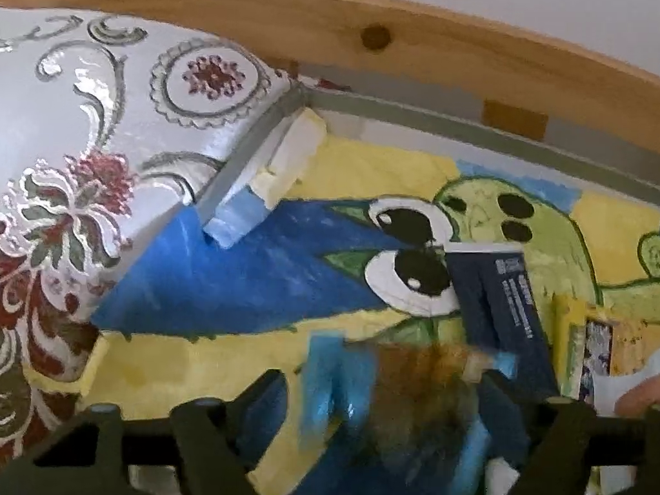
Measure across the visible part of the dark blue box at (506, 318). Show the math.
Actual span ≈ 3.7 cm
Edge pixels: (465, 330), (537, 311)
Span in pixels = sqrt((537 - 465)^2 + (330 - 311)^2) = 74 px
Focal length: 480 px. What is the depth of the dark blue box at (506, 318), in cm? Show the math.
Depth = focal length * actual span / span in pixels = 480 * 3.7 / 74 = 24.0 cm
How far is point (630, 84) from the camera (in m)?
0.287
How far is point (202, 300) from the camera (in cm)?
20.3
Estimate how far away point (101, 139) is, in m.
0.201
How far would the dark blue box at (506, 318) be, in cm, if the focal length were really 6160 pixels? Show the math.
Depth = focal length * actual span / span in pixels = 6160 * 3.7 / 74 = 308.0 cm
